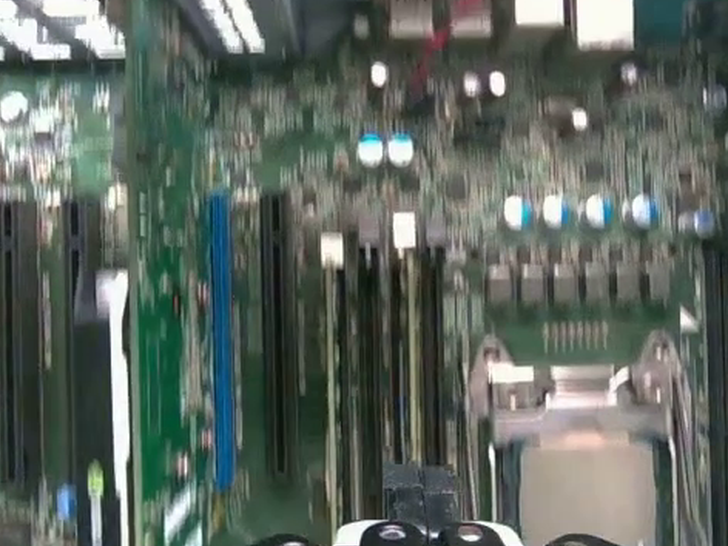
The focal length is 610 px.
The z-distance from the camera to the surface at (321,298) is 7.7 in.
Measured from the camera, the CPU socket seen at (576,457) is 7.6 in away.
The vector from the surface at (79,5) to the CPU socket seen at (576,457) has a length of 7.7 in.
